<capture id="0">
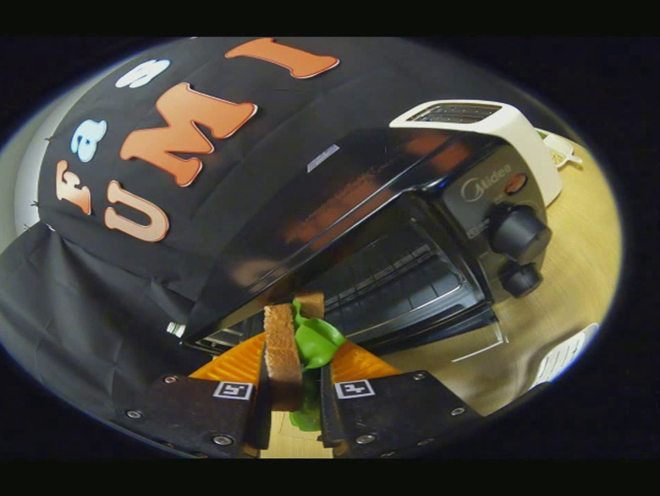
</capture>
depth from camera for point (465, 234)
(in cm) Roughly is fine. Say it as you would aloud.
twelve centimetres
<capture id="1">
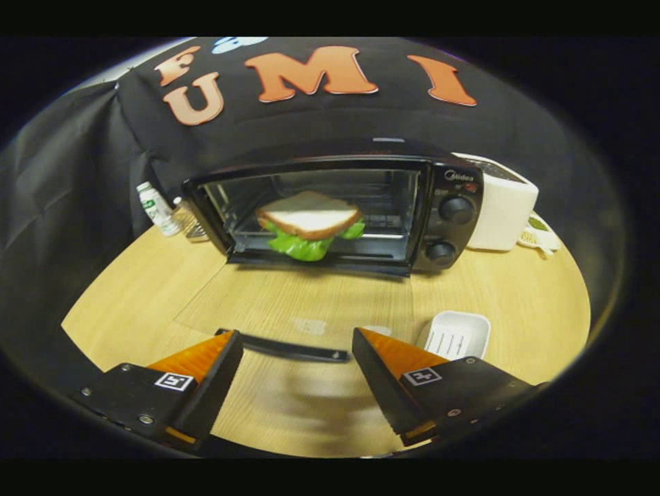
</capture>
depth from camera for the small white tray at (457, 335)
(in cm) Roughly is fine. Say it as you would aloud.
twenty-two centimetres
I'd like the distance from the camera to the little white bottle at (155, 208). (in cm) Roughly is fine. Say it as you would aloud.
forty-four centimetres
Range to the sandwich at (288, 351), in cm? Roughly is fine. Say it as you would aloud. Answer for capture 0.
ten centimetres
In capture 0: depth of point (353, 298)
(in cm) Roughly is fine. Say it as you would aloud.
twenty-nine centimetres
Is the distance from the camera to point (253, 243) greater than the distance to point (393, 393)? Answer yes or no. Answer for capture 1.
yes
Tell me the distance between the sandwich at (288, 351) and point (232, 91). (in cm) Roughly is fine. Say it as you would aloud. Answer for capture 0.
sixty-one centimetres
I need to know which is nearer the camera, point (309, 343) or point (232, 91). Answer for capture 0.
point (309, 343)
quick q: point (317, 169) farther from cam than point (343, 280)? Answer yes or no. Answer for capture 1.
no
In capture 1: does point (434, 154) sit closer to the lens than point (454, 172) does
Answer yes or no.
no
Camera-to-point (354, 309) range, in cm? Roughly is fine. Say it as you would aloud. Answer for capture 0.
twenty-eight centimetres
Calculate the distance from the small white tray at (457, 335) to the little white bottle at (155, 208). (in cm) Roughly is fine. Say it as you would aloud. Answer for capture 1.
sixty-seven centimetres
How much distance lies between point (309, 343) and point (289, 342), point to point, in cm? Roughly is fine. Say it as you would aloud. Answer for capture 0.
one centimetre
